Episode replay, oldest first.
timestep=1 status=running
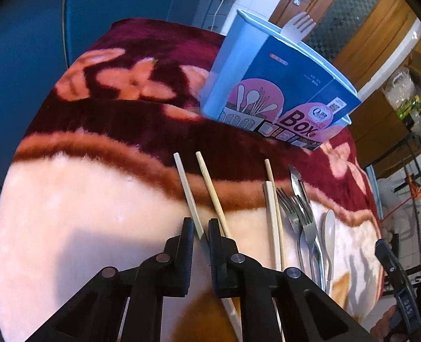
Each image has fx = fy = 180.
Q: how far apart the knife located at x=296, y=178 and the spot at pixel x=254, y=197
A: 6.9cm
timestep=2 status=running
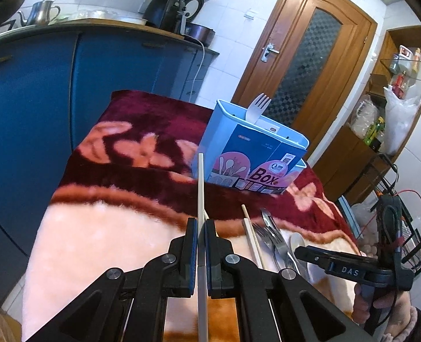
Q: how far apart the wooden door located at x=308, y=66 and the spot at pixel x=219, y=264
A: 157.4cm
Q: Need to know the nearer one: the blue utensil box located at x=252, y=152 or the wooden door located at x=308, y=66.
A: the blue utensil box
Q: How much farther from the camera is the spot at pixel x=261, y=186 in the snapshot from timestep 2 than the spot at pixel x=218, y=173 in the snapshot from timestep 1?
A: 14.2cm
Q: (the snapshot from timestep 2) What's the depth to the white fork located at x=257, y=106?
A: 26.4cm
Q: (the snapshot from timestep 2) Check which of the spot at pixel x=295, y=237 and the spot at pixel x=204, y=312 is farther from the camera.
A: the spot at pixel x=295, y=237
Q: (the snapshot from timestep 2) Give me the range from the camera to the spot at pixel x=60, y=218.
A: 13.6cm
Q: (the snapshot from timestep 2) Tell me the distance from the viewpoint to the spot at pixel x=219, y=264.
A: 7.8cm
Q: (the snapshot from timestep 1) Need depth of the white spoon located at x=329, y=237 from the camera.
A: 15.8cm
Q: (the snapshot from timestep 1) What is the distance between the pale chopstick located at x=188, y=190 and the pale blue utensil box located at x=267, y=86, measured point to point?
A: 10.9cm
